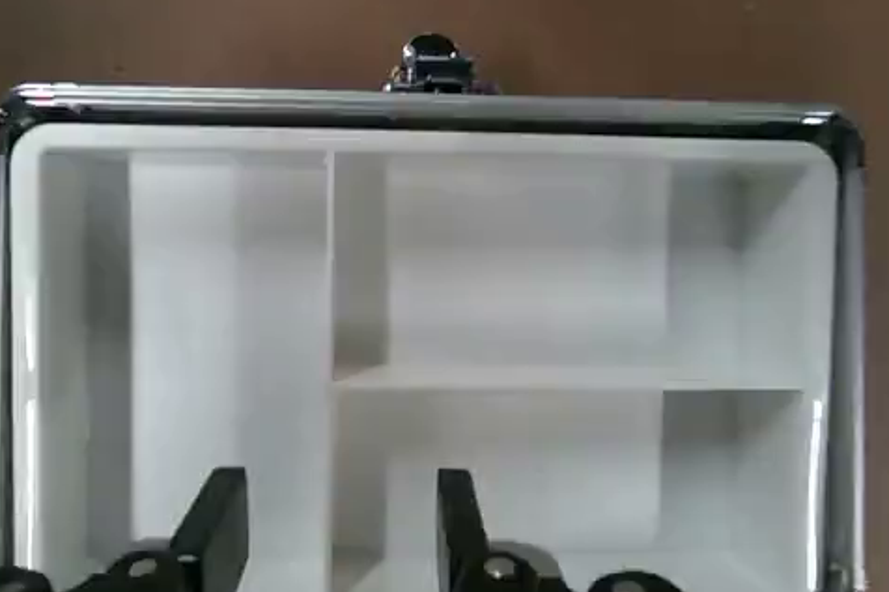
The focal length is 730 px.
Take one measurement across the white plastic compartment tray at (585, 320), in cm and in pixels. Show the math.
Real span ≈ 23.1 cm
Edge pixels: (13, 375), (826, 391)
Apparent span = √((826 - 13)² + (391 - 375)²) = 813 px
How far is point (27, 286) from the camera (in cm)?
19.6
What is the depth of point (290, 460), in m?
0.235
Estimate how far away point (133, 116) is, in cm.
19.9
